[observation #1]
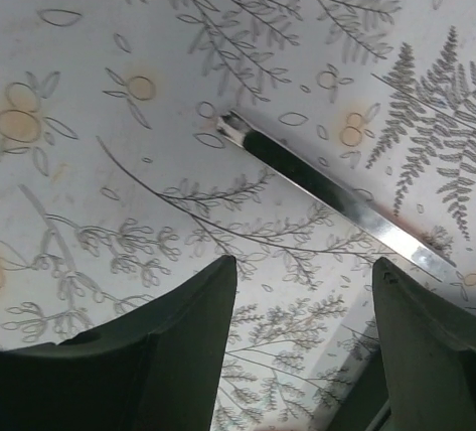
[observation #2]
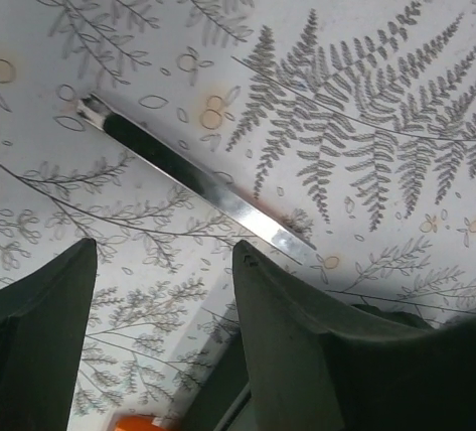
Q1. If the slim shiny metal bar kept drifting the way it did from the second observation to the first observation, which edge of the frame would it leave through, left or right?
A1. Right.

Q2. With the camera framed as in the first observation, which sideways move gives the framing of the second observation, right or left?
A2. Right.

